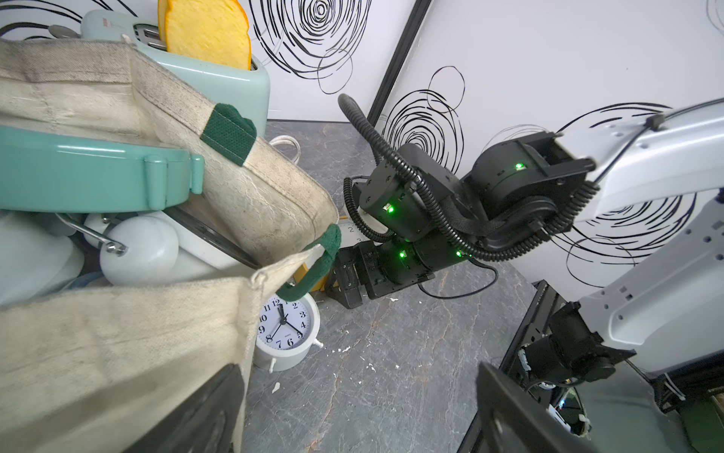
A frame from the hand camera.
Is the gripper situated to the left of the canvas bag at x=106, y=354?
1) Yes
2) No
2
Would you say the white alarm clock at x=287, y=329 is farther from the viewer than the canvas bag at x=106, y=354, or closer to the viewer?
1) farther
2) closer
1
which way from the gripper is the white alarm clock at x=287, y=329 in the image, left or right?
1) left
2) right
1
